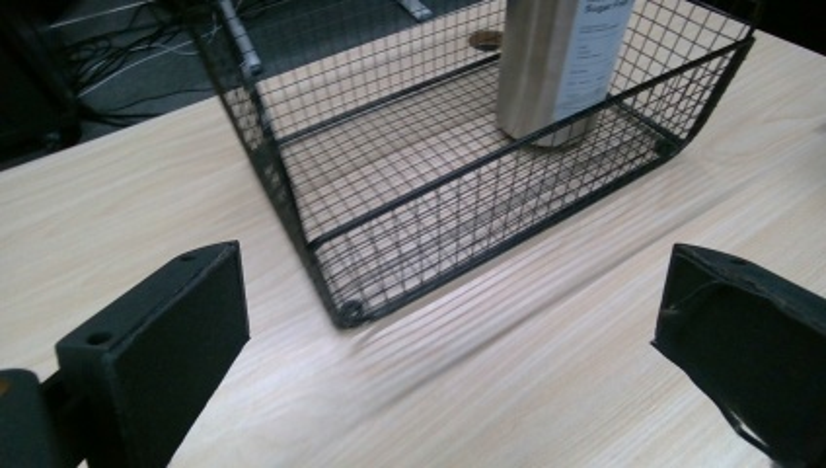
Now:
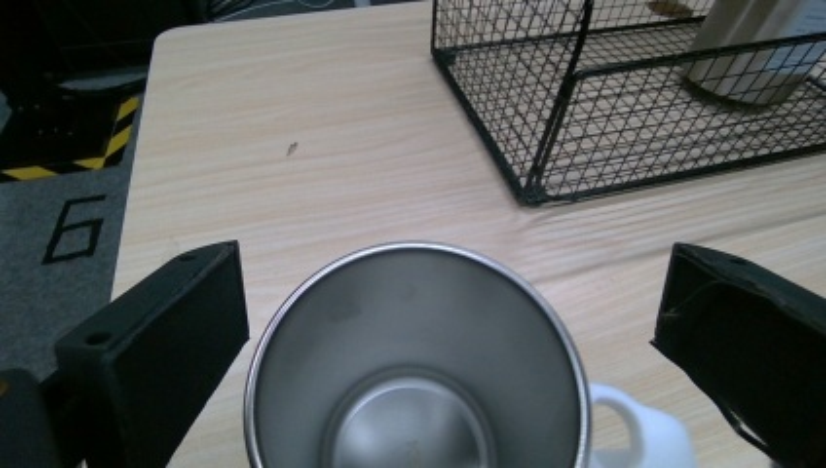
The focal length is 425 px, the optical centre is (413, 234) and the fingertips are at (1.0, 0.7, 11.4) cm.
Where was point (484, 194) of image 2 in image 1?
[304, 324]
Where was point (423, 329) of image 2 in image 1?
out of view
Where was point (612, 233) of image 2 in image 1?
[434, 337]
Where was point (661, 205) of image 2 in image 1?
[481, 289]
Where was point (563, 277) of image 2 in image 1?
[387, 408]
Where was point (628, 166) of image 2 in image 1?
[445, 253]
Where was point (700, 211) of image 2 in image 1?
[518, 285]
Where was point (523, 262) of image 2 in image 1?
[344, 401]
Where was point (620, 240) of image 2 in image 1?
[442, 345]
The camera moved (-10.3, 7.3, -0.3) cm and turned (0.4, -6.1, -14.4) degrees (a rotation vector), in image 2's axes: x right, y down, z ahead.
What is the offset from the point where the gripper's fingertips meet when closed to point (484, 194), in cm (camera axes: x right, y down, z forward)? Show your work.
Match in image 1: (304, 324)
Lens distortion: small
With the camera's turn undone = (304, 324) rotated by (-0.4, 6.1, 14.4) degrees = (332, 301)
Parallax in x = 332 - 484 = -152 px
Pixels from centre = 332 - 413 = -81 px
Depth = (focal length * move right - pixels from centre * move ahead) / parallax = (425 * (-10.3) - (-81) * (-0.3)) / (-152) = (-4377.5 - 24.3) / (-152) = -4401.8 / (-152) = 29.0 cm
Right of the camera = (x - centre x) * depth / focal length = (484 - 413) * 29.0 / 425 = 4.8 cm
Down from the camera = (y - centre y) * depth / focal length = (194 - 234) * 29.0 / 425 = -2.7 cm
Offset = (right, down, depth) - fingertips = (4.8, -2.7, 29.0) - (1.0, 0.7, 11.4) = (3.8, -3.4, 17.6) cm
If I closed now, would that point be between the fingertips? no
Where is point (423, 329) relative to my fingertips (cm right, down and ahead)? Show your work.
Match in image 1: out of view, so can't triangulate
Depth by eye ≈ 13.9 cm
Right of the camera = (x - centre x) * depth / focal length = (423 - 413) * 13.9 / 425 = 0.3 cm
Down from the camera = (y - centre y) * depth / focal length = (329 - 234) * 13.9 / 425 = 3.1 cm
Offset = (right, down, depth) - fingertips = (0.3, 3.1, 13.9) - (1.0, 0.7, 11.4) = (-0.7, 2.4, 2.5) cm
If I closed now, would that point be between the fingertips? no
